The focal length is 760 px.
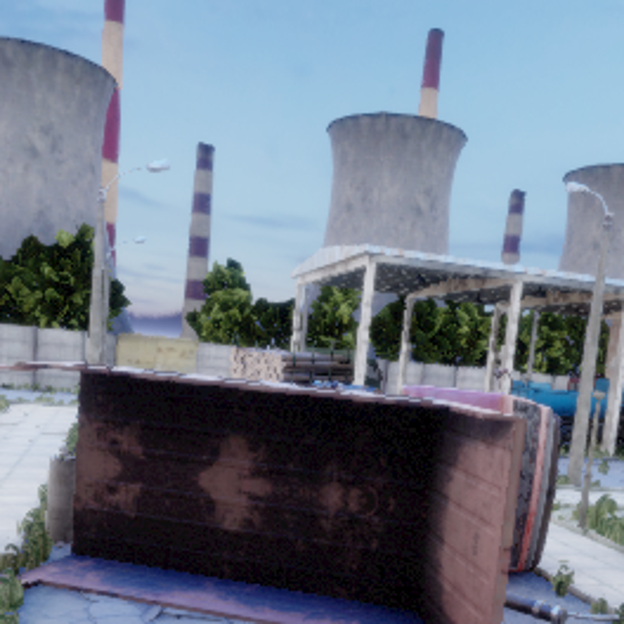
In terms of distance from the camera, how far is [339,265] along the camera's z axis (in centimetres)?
3731

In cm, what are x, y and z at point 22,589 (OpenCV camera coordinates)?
(-382, 371, 956)

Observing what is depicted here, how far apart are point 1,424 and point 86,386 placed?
18518 millimetres

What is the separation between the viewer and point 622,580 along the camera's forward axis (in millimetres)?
13101

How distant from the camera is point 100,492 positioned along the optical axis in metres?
11.5

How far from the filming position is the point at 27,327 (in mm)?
46505

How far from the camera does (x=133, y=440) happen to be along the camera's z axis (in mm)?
11442

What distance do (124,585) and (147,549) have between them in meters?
1.03

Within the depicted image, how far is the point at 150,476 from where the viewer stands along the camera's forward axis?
11.3 m

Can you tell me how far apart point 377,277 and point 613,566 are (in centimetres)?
2887

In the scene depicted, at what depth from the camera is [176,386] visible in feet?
37.1

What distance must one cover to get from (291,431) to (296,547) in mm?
1701

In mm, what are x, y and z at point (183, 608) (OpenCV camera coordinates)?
(-1724, 3996, 9565)

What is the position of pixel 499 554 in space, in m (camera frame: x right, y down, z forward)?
(2.00, 2.61, 7.64)

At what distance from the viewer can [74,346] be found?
4687 cm

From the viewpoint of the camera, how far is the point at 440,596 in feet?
30.0
